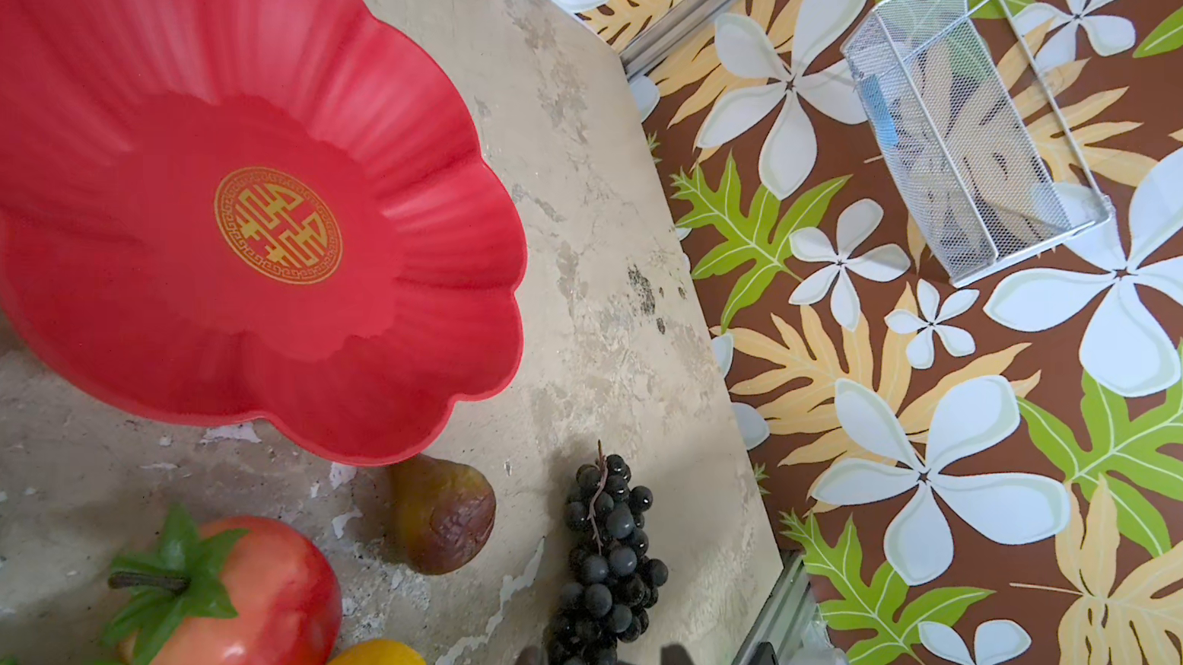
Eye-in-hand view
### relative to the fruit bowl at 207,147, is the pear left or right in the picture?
Right

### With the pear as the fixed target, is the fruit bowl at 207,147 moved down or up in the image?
Down

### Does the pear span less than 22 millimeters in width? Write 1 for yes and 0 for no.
0

